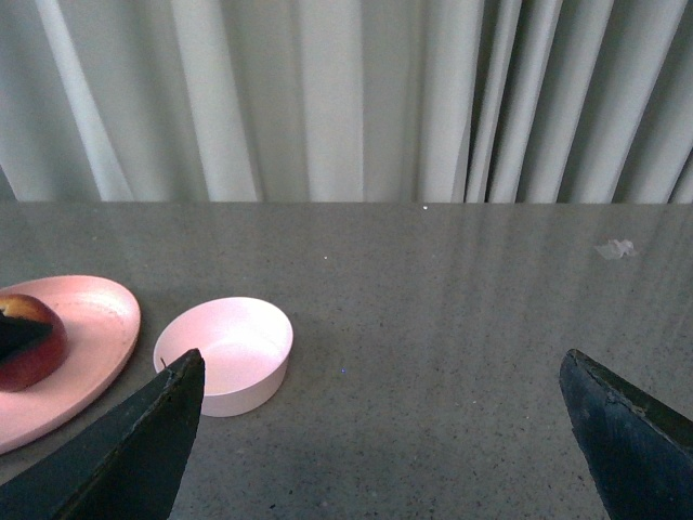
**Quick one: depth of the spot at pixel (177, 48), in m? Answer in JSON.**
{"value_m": 0.614}

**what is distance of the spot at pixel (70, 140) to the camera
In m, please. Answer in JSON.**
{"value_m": 0.704}

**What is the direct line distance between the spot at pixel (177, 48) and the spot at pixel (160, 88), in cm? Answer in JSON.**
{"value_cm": 7.2}

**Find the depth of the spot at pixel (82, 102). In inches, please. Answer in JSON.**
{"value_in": 25.0}

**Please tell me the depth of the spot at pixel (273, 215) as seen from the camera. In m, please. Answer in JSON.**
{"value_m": 0.682}

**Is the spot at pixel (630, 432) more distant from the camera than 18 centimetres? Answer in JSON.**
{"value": false}

